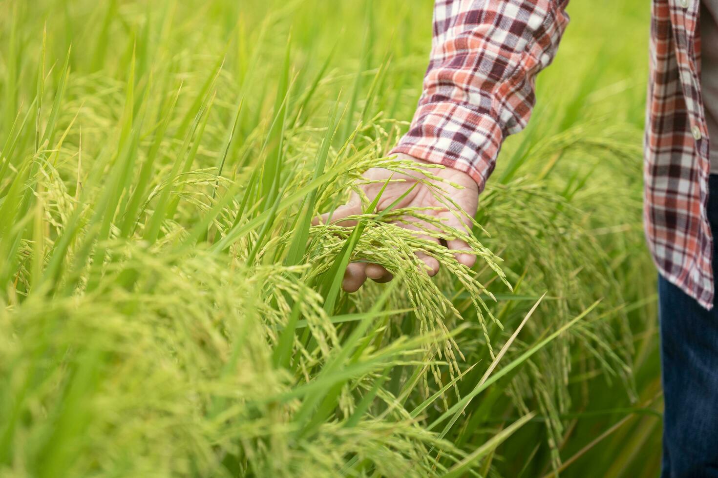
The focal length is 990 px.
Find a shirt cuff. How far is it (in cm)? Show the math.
Location: (454, 139)
Edges: (410, 128), (497, 152)
Size in the image = √((497 - 410)² + (152 - 128)²) = 90 px
Physical size ≈ 10.5 cm
Distance from the camera = focal length · physical size / size in the image = 990 · 10.5 / 90 = 115.5 cm
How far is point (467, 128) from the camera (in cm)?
113.7
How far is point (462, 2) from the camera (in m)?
1.183
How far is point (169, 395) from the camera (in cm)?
76.0
